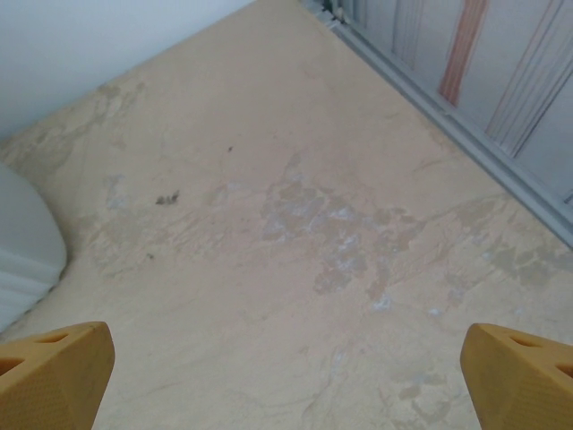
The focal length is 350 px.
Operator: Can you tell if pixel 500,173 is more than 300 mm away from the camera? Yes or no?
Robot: Yes
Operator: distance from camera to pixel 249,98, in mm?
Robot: 484 mm
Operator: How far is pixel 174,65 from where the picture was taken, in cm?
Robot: 54.6 cm
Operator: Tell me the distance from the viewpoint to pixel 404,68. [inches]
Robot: 20.0 in
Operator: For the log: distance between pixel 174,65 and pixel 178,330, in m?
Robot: 0.400 m
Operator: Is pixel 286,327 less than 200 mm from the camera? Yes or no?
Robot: No
